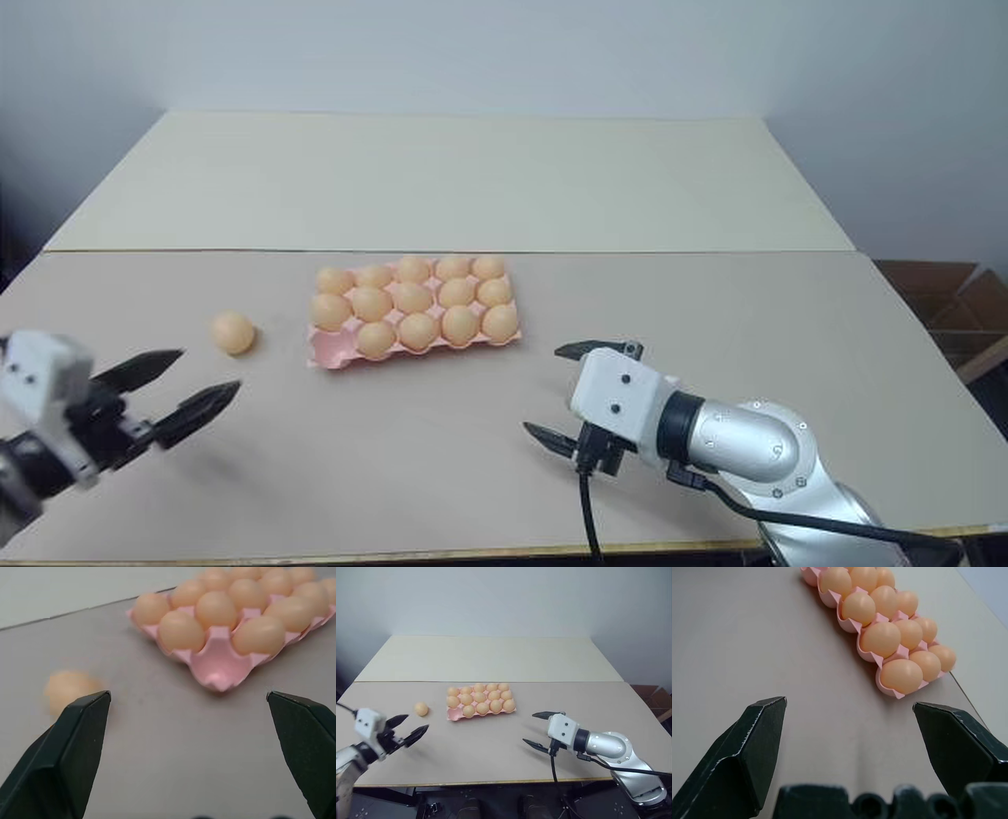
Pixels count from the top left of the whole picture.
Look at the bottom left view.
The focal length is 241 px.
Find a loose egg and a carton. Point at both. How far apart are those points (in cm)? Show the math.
Loose egg: pixel (69, 689), depth: about 16.3 cm
Carton: pixel (222, 668), depth: about 20.9 cm
Gap across the image: about 11.6 cm
Depth gap = 20.9 - 16.3 = 4.6 cm
Straight-line distance = sqrt(gap across the image^2 + depth gap^2) = sqrt(11.6^2 + 4.6^2) = 12.5 cm
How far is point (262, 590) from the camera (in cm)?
24.4
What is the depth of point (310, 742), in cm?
7.4
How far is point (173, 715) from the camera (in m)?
0.189
